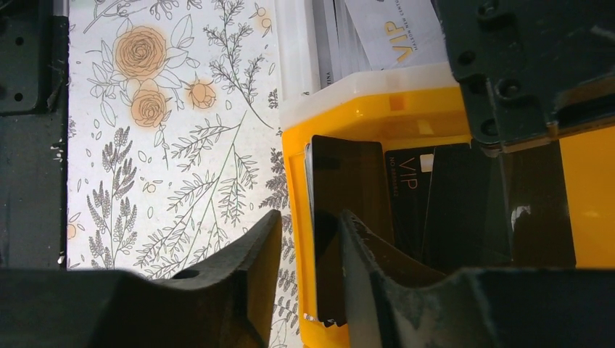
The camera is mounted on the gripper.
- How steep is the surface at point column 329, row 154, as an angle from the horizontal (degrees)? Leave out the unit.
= 42
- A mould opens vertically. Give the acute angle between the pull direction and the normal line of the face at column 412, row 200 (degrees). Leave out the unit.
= 4
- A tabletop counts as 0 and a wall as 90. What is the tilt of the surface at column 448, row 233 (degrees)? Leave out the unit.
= 3
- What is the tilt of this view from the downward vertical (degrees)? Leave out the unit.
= 6
